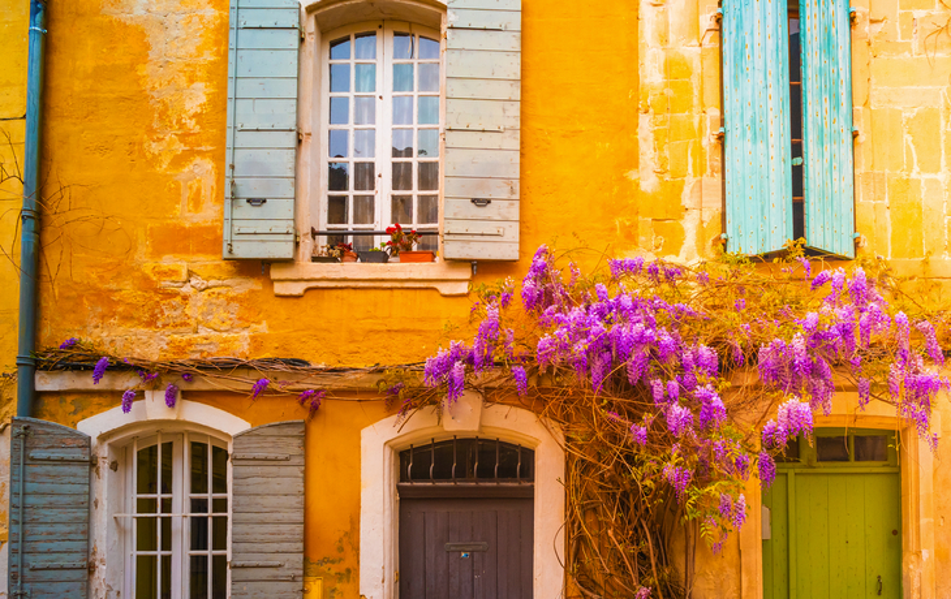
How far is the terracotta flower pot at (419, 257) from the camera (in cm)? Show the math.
Endpoints: (399, 256), (435, 256)
Physical size ≈ 24.2 cm
Size in pixels = 435 - 399 = 36 px
Focal length ≈ 760 px
Depth = focal length × physical size / size in pixels = 760 × 24.2 / 36 = 510.9 cm
